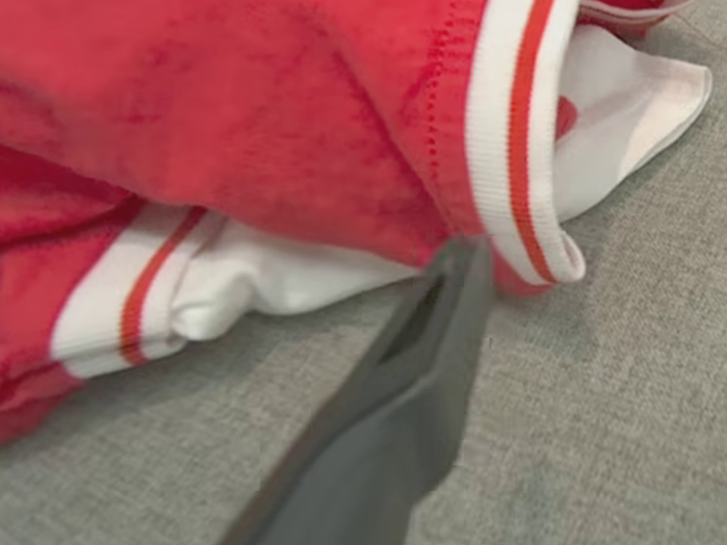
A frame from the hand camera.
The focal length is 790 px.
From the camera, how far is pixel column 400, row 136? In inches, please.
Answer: 5.6in.
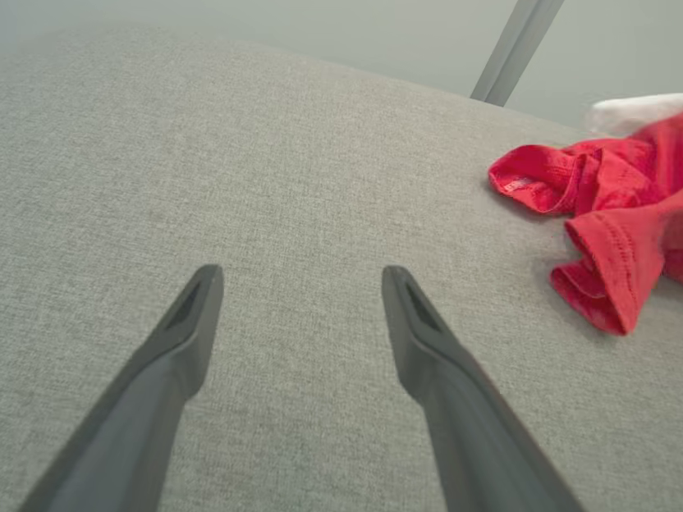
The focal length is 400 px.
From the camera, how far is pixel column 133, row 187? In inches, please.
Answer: 8.0in.
